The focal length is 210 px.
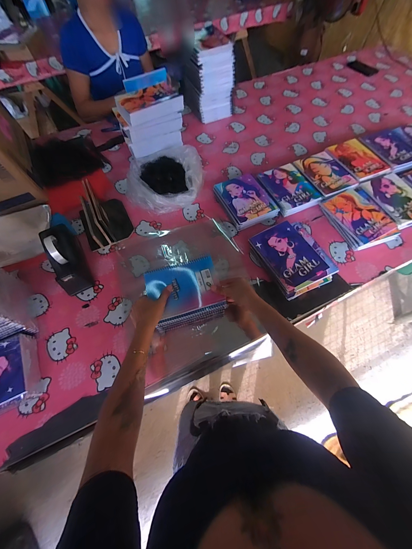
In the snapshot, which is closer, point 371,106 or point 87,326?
point 87,326

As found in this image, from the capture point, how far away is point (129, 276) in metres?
0.676

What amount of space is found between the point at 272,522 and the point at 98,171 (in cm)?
109.3

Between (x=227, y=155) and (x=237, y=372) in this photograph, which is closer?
(x=227, y=155)

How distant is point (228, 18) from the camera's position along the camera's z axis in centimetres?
177.0

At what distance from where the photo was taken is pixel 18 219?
869mm

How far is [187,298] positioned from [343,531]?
45.6cm

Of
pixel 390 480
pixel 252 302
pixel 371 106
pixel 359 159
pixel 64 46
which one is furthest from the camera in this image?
pixel 371 106

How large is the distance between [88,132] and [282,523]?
1394mm

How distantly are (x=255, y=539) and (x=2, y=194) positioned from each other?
1.077m

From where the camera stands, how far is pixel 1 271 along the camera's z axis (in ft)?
1.868

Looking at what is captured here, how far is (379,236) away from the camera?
0.685 metres

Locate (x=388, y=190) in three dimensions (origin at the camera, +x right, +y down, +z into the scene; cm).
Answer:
(65.6, -30.4, 77.0)

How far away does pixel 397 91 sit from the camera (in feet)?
3.768

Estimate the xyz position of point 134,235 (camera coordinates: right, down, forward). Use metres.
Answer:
(-0.252, -0.136, 0.751)

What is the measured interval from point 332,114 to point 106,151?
43.50 inches

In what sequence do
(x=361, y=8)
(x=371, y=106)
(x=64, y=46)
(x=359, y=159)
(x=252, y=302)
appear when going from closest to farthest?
(x=252, y=302)
(x=359, y=159)
(x=64, y=46)
(x=371, y=106)
(x=361, y=8)

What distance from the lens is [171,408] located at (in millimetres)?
1277

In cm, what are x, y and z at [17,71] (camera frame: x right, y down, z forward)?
(-130.8, -141.1, 148.9)

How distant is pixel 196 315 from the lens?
61.9 cm

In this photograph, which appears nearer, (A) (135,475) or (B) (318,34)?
(A) (135,475)

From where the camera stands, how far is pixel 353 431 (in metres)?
0.299

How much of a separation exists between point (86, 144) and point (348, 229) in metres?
1.144
